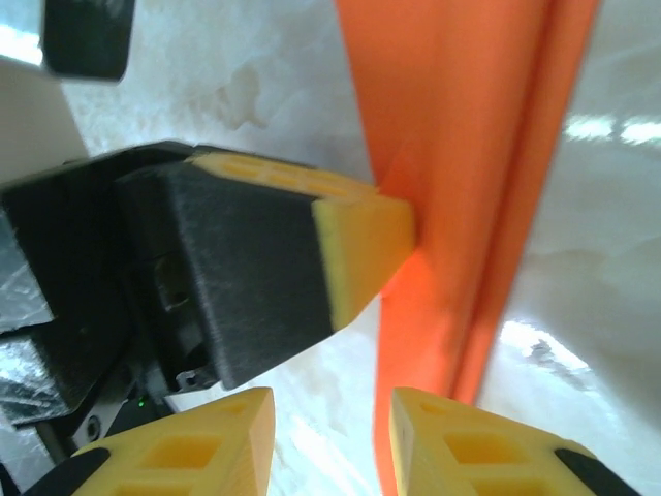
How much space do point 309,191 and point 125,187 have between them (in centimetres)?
4.0

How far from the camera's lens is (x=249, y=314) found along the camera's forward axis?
0.091 metres

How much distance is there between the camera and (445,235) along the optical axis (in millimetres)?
113

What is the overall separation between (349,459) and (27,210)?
0.160m

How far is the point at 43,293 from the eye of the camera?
2.70 inches

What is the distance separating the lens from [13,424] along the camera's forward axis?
0.070 meters

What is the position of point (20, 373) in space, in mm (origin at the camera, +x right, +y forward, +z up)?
(-52, 68, -20)

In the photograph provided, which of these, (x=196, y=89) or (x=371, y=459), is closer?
(x=371, y=459)

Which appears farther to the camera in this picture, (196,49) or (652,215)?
(196,49)

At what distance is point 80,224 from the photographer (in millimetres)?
81

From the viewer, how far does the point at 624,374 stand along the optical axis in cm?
8.9

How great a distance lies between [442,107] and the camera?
106 mm

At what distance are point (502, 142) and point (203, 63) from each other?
6.44 inches

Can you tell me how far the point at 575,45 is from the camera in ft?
0.272

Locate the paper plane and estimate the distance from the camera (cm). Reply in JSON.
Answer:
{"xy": [465, 186], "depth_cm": 10.5}

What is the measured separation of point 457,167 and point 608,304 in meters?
0.047

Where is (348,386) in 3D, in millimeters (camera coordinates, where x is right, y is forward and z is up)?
(7, 168, -56)

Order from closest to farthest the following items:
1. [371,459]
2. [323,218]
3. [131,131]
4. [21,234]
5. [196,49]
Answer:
1. [21,234]
2. [323,218]
3. [371,459]
4. [196,49]
5. [131,131]
